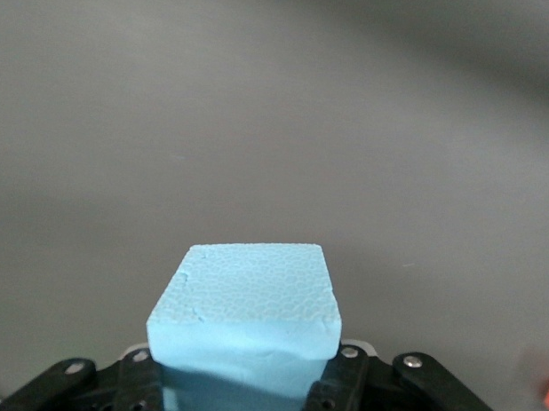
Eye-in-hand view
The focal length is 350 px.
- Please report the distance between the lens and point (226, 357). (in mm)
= 107
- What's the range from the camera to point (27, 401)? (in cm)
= 9.2
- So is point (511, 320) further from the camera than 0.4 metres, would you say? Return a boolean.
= true
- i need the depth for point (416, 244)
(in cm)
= 55.1
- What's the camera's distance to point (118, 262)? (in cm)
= 54.3
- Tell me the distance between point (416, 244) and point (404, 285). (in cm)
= 7.2
